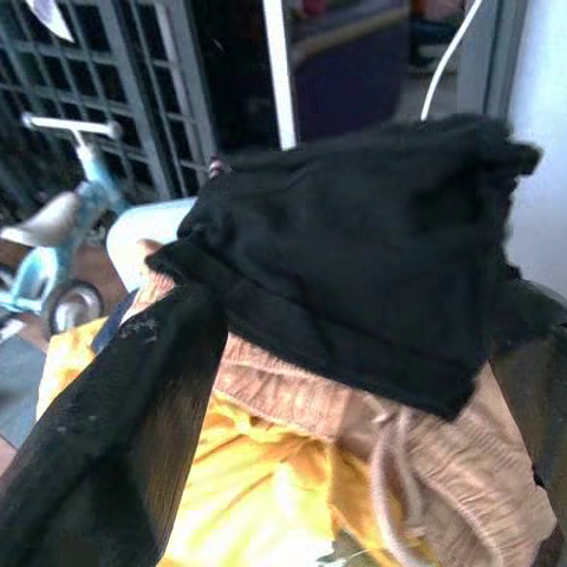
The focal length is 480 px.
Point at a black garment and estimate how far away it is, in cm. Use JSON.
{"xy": [350, 253], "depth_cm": 21.1}
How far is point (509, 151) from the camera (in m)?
0.231
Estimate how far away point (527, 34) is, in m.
0.757
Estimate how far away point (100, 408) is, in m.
0.060
